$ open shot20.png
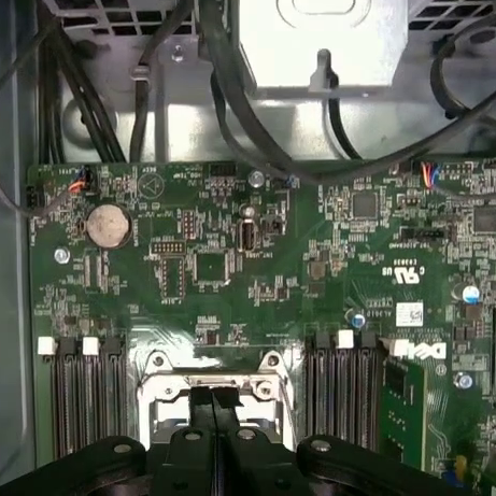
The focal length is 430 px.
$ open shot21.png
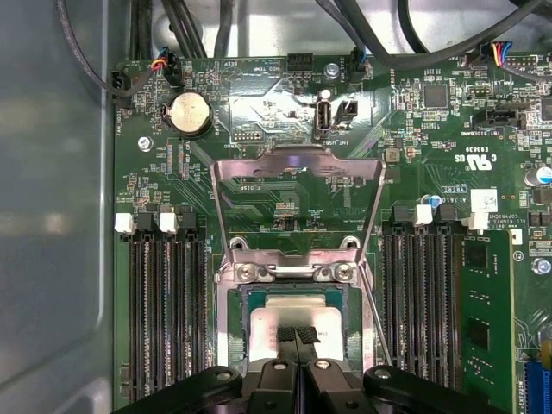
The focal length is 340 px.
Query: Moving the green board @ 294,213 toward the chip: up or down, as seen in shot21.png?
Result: Up.
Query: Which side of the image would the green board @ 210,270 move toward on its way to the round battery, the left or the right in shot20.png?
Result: Left.
